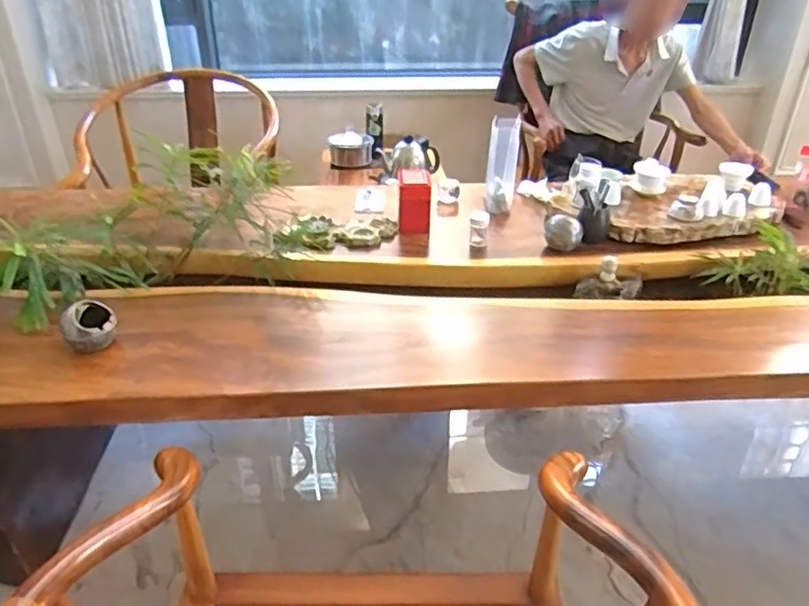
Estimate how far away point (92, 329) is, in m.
1.067
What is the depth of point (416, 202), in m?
1.524
